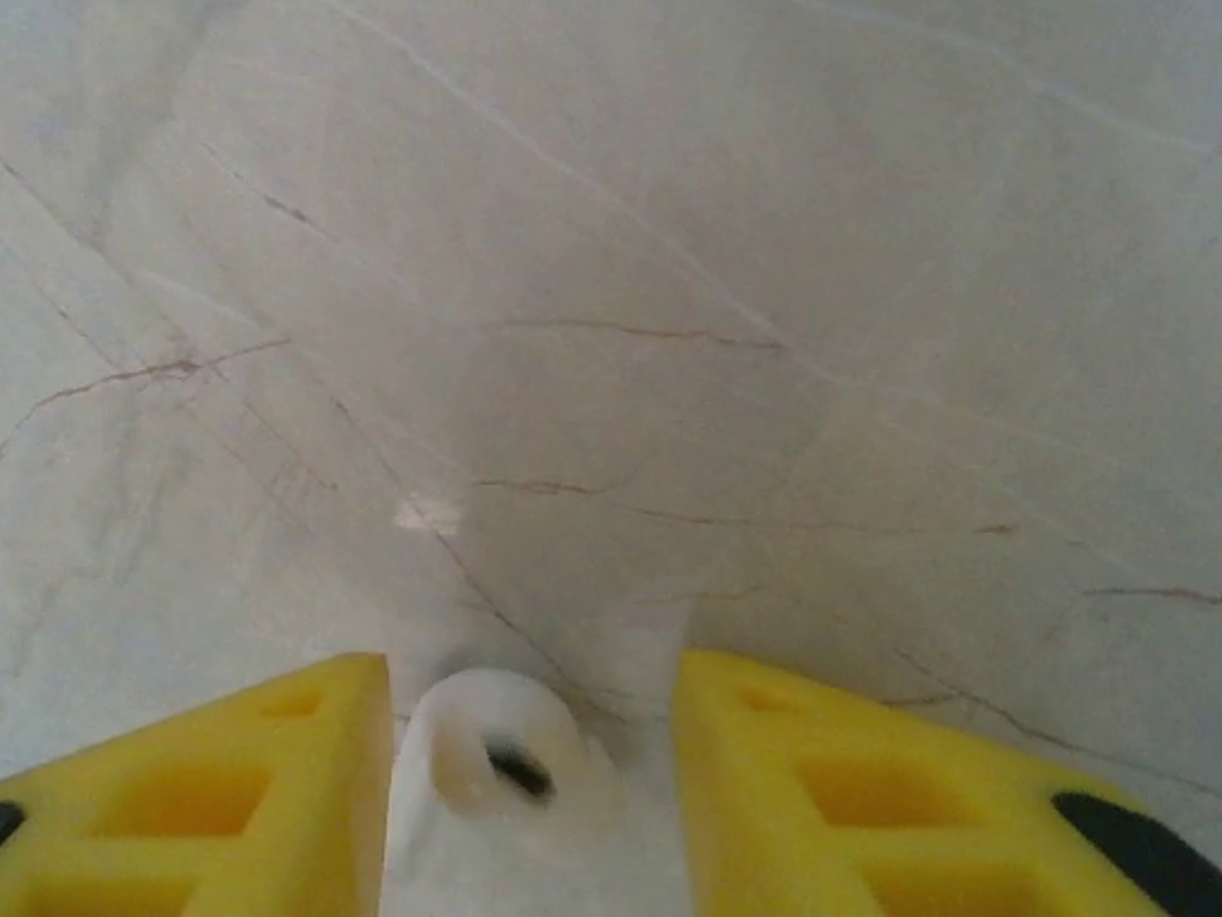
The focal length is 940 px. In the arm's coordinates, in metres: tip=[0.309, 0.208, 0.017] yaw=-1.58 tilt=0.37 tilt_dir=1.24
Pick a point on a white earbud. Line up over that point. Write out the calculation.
White earbud: at (490, 765)
Going straight down, the gripper lands at: (548, 664)
Offset right in the picture ≈ -0.004 m
Offset up in the picture ≈ -0.010 m
Picture right, in the arm's axes = (cos(yaw), sin(yaw)) = (cos(-1.58), sin(-1.58)) = (-0.009, -1.000)
Picture up, in the arm's axes = (-sin(yaw), cos(yaw)) = (1.000, -0.009)
Move = offset right * picture right + offset up * picture up = -0.004 * (-0.009, -1.000) + (-0.010) * (1.000, -0.009) = (-0.010, 0.004) m
Target = tip + move = (0.309, 0.208) + (-0.010, 0.004) = (0.299, 0.212) m
Distance to move = sqrt((-0.010)^2 + 0.004^2) = 0.011 m
Lined up before moving (within 0.02 m)? 0.011 < 0.02, so yes
